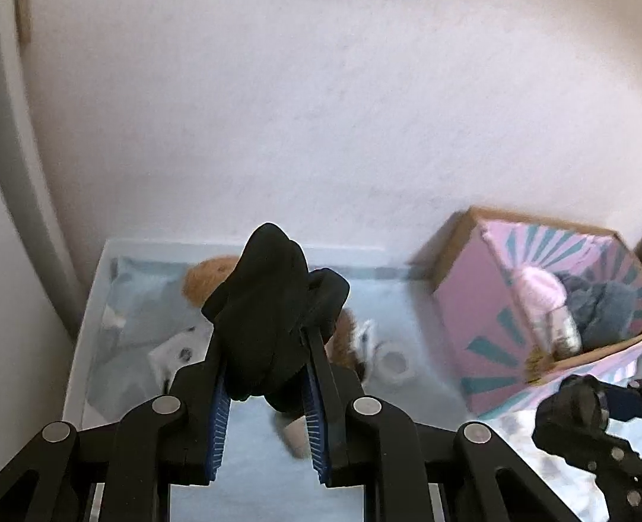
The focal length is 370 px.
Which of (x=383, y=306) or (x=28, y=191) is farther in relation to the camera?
(x=383, y=306)

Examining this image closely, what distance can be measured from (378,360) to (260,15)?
29.3 centimetres

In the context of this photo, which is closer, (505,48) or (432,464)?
(432,464)

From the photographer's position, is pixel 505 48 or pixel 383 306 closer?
pixel 505 48

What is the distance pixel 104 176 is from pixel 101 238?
0.07 metres

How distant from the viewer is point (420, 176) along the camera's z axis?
32.2 cm

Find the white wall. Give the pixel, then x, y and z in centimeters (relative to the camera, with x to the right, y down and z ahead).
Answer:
[326, 89], at (0.7, -12.5, 24.9)

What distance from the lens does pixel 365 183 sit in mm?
318

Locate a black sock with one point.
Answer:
(267,321)

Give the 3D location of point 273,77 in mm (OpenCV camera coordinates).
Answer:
(-30, -130, 235)

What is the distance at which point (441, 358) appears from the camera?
1.123 feet

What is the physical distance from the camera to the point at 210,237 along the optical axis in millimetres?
328

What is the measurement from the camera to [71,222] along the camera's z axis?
270 millimetres

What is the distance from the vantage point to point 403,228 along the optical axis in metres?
0.36

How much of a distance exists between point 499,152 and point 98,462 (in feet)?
1.22

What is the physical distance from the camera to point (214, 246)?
0.34 m

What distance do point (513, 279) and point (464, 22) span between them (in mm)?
215

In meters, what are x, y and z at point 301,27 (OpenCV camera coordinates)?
(-0.008, -0.158, 0.212)

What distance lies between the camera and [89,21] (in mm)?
168
